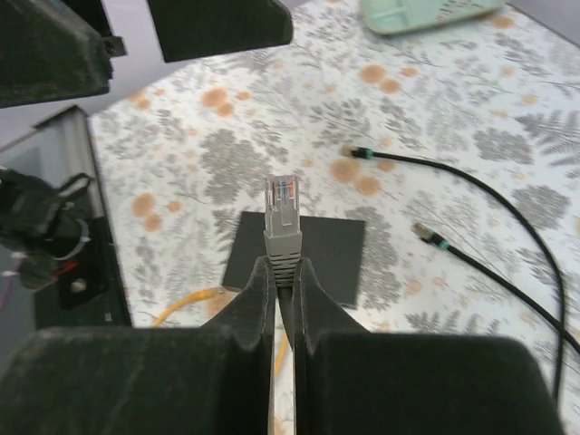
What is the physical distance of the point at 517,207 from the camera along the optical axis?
0.41m

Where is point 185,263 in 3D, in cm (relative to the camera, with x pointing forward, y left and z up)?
(47.3, 14.0, -5.6)

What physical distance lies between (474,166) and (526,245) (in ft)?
0.37

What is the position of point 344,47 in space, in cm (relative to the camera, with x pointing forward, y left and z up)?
(59.0, -9.1, 29.0)

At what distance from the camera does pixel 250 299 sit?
9.7 centimetres

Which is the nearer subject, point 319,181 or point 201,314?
point 201,314

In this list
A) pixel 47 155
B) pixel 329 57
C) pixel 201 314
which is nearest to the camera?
pixel 201 314

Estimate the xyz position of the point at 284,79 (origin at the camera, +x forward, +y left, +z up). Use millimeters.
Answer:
(589, 10, 236)

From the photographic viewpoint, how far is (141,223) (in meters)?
0.52

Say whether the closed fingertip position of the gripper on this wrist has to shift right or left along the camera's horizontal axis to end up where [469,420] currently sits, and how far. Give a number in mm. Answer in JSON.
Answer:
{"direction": "right", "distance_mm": 16}

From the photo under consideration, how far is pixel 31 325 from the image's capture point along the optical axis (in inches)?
19.13

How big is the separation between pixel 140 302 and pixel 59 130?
42.2 cm

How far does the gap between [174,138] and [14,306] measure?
0.34 metres

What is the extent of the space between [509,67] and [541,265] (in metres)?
0.29

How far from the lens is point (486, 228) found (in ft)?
1.32

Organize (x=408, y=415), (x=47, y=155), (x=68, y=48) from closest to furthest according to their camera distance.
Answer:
(x=408, y=415) < (x=68, y=48) < (x=47, y=155)

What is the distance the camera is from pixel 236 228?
478 mm

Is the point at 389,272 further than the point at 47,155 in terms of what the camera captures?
No

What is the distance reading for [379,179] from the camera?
0.46 m

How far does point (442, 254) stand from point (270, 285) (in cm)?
34.3

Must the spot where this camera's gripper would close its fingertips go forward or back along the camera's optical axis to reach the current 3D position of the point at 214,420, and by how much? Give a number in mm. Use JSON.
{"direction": "back", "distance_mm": 114}

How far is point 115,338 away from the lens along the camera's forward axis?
0.111ft

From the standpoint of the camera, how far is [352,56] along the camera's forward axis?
22.73 inches

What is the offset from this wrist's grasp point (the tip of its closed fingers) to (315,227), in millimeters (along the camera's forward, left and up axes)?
(275, -32, 13)

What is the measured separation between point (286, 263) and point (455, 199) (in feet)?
1.16

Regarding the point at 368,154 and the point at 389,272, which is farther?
the point at 368,154

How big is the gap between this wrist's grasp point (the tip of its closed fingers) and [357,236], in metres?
0.27
